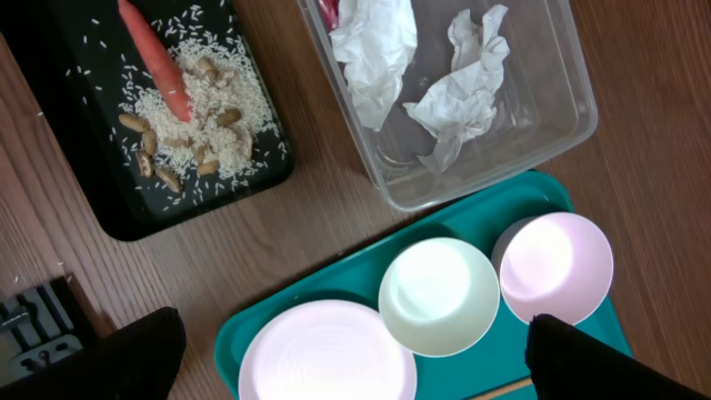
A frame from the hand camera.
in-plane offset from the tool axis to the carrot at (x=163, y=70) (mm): left: 174 and up: 36
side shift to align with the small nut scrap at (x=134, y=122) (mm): left: 213
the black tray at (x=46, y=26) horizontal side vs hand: left
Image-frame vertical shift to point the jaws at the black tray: up
